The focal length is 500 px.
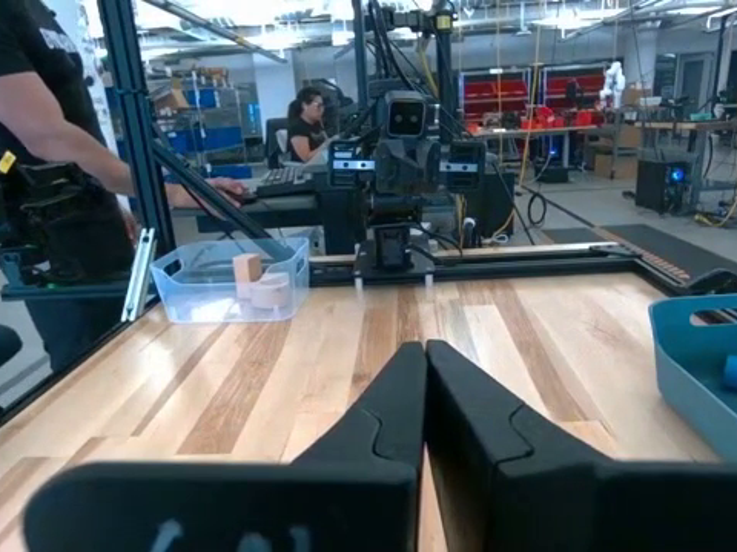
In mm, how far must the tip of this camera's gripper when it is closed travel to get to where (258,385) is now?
416

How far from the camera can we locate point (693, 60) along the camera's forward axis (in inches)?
163.39

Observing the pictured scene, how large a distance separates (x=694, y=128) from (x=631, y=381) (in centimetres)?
458.5

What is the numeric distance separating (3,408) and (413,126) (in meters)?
0.524

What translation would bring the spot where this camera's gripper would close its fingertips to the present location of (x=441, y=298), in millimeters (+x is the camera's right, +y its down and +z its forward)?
(89, 12, 582)

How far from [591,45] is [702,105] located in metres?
1.064

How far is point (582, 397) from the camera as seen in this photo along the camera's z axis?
43.5cm

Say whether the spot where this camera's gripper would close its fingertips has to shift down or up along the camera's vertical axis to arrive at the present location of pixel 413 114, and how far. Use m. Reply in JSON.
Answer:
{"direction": "up", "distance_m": 0.211}

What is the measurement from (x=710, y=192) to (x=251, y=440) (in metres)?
5.196

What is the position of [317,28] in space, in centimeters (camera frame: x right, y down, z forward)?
(-41.9, -203.1, 406.4)

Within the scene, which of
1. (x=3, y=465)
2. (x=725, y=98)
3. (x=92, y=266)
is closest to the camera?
(x=3, y=465)

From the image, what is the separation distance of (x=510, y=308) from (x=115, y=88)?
628 mm

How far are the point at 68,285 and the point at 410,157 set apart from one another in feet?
2.026

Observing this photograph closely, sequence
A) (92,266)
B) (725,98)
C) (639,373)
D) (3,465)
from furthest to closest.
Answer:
1. (725,98)
2. (92,266)
3. (639,373)
4. (3,465)

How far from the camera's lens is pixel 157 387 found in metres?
0.508

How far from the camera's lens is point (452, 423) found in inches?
3.02

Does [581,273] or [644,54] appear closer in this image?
[581,273]

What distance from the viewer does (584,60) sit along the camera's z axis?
431.2 cm

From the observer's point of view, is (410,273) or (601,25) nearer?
(410,273)

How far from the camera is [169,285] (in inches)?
26.51

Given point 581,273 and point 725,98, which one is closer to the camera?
point 581,273

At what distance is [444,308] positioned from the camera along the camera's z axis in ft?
2.145

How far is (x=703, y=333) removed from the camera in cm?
44.2

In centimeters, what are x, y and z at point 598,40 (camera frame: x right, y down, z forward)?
(200.1, -205.3, 425.5)

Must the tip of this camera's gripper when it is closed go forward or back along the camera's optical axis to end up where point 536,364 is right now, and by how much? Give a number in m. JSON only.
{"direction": "forward", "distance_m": 0.391}

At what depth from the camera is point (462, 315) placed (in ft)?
2.058

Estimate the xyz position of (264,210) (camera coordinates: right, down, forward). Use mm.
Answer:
(-271, -171, 1311)
